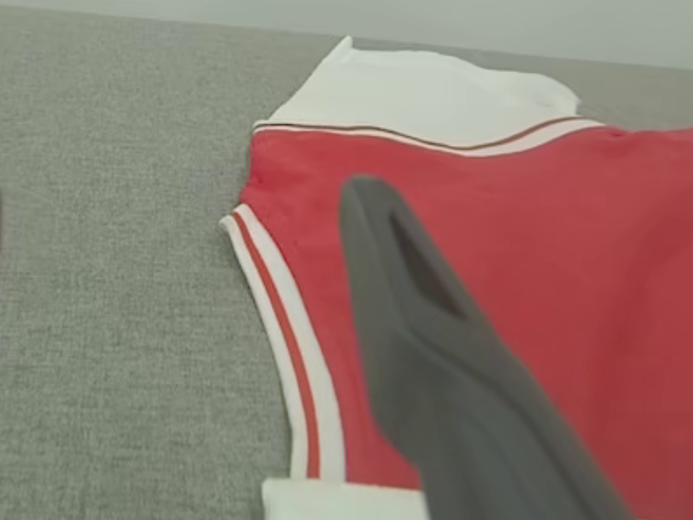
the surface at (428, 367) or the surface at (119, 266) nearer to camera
the surface at (428, 367)

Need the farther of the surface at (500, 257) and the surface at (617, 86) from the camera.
the surface at (617, 86)

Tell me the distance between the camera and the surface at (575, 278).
~30.0 centimetres

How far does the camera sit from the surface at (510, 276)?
~29.8 centimetres

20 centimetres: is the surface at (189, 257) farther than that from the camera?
yes

